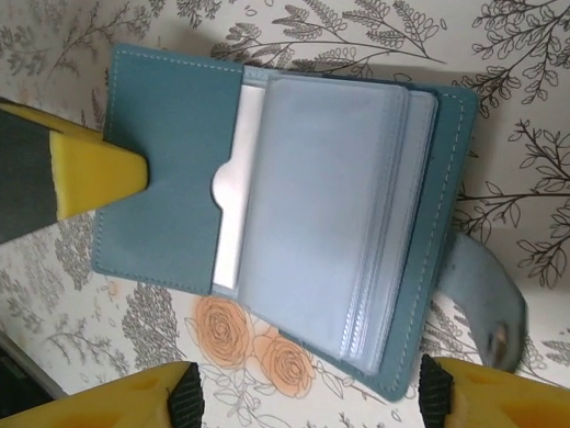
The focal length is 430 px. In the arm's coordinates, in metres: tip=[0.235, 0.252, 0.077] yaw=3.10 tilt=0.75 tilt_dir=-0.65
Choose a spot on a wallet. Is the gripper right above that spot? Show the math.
Wallet: at (296, 200)
Going straight down, the gripper lands at: (413, 320)
Error right in the image ≈ -0.046 m
Error up in the image ≈ 0.038 m
Image right, in the arm's axes = (cos(yaw), sin(yaw)) = (cos(3.10), sin(3.10)) = (-0.999, 0.042)
Image up, in the arm's axes = (-sin(yaw), cos(yaw)) = (-0.042, -0.999)
Move = error right × image right + error up × image up = -0.046 × (-0.999, 0.042) + 0.038 × (-0.042, -0.999) = (0.044, -0.040) m
New position = tip + move = (0.235, 0.252) + (0.044, -0.040) = (0.279, 0.212) m
Distance to move = √(0.044² + (-0.040)²) = 0.059 m
Lined up (within 0.02 m)? 0.059 ≥ 0.02, so no
